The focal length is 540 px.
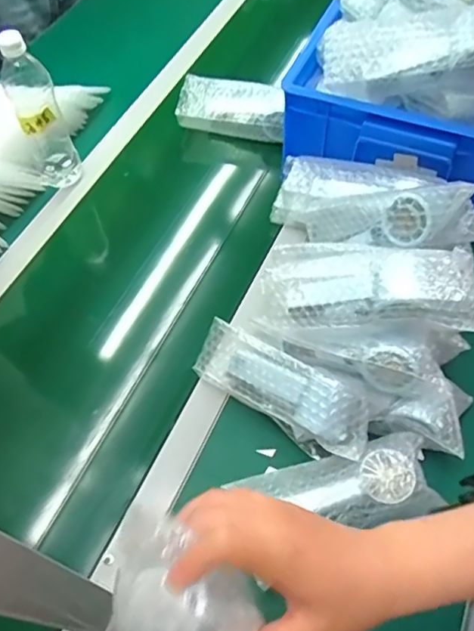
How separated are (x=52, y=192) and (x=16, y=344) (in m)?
0.249

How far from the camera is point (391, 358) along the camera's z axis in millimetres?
536

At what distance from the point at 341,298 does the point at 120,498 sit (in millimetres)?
318

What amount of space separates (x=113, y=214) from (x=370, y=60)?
0.901 metres

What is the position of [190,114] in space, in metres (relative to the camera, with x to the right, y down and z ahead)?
(-0.074, -0.318, 0.861)

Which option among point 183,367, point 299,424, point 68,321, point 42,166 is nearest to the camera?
point 299,424

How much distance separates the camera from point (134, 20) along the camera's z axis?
1.294 meters

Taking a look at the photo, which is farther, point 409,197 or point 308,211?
point 308,211

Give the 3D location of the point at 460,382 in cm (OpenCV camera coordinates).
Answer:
(25.3, 7.7, 61.2)

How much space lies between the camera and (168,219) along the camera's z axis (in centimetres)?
143.0

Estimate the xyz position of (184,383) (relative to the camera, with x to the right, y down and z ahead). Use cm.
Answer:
(-6.3, 8.2, 64.0)

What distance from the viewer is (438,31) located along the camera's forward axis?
612 millimetres

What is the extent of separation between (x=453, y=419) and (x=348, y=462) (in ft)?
0.384

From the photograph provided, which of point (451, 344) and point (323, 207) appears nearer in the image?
point (451, 344)

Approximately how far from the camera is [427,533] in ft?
1.037

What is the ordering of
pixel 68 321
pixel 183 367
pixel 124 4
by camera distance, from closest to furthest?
pixel 183 367 < pixel 68 321 < pixel 124 4

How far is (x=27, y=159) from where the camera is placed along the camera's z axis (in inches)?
31.52

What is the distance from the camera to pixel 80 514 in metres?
0.547

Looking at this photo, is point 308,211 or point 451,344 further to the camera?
point 308,211

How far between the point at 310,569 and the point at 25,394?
0.718 meters

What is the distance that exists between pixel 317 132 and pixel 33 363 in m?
0.576

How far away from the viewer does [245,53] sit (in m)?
1.557

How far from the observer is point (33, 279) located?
88.3 centimetres
